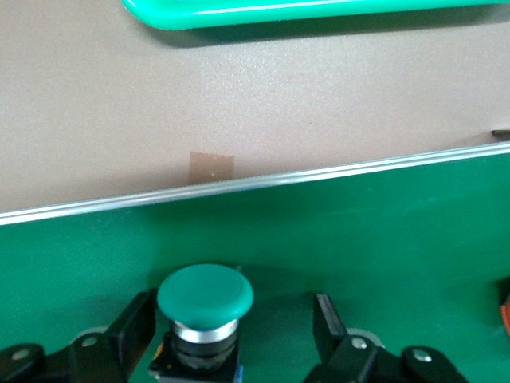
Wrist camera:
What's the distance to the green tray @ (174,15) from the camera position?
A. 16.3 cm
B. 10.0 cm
A
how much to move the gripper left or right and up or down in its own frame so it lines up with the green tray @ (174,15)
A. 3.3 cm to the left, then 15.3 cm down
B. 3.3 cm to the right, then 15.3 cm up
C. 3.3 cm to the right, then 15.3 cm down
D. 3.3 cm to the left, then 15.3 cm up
D
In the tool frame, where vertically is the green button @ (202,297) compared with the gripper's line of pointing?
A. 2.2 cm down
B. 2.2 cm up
B
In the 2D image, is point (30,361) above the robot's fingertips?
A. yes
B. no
B
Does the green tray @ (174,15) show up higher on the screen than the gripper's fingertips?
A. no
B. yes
B
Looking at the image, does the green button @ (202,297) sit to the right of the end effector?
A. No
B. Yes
A
